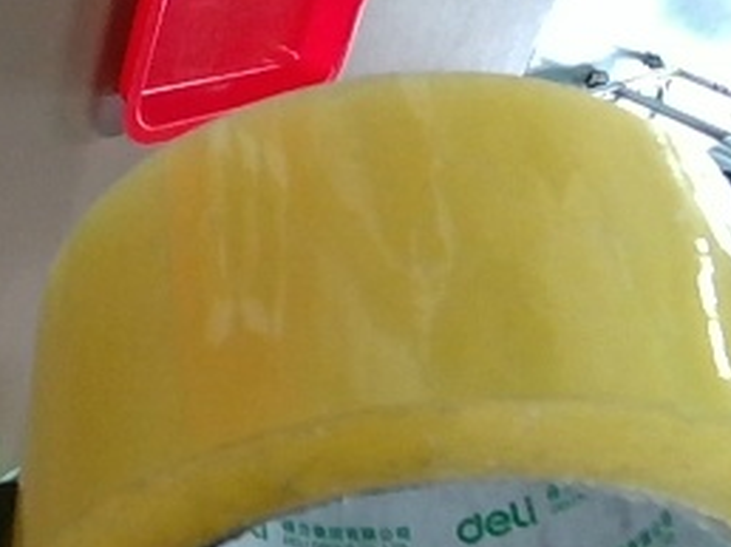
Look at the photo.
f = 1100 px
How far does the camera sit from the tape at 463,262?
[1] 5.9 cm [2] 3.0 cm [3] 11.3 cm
[3] 11.3 cm
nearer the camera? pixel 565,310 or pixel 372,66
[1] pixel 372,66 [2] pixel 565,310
[2] pixel 565,310
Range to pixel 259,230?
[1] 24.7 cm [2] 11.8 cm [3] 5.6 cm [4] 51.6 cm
[2] 11.8 cm
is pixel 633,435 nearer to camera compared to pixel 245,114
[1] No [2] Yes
[2] Yes
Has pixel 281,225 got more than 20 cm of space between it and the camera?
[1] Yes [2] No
[2] No
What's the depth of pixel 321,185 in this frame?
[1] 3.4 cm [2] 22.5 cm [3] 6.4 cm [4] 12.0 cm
[4] 12.0 cm
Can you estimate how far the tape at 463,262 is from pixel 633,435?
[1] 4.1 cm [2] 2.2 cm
[2] 2.2 cm
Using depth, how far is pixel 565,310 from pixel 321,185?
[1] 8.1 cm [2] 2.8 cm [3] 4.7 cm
[2] 2.8 cm
